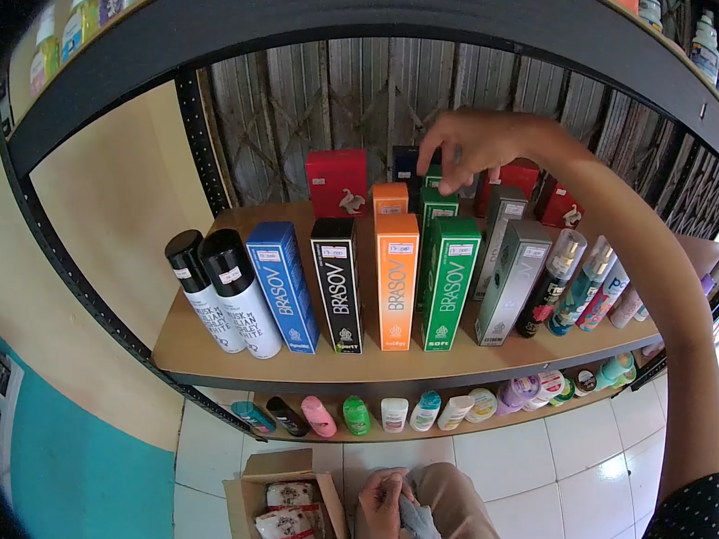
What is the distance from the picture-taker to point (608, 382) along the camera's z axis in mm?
547

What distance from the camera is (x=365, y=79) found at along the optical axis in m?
0.64

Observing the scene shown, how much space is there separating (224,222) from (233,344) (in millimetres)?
359

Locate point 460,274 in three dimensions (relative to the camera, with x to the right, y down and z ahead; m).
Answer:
(0.094, 0.004, 0.257)

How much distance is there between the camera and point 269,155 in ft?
2.31

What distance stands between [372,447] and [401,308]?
0.58 m

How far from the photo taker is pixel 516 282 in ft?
0.85

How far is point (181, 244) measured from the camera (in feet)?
0.82

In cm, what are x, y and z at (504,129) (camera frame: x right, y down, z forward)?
(10.4, -10.6, 17.4)

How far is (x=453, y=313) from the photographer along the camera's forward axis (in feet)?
0.98

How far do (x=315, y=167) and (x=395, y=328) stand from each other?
30.7 centimetres

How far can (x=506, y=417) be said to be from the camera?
604mm

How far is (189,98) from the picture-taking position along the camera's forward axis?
40.1 cm

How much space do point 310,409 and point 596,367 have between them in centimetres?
78.4

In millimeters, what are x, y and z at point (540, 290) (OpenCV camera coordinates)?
(221, 24, 301)

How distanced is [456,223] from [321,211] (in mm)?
343

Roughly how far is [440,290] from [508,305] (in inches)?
3.42

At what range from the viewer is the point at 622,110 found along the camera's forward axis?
0.46 metres
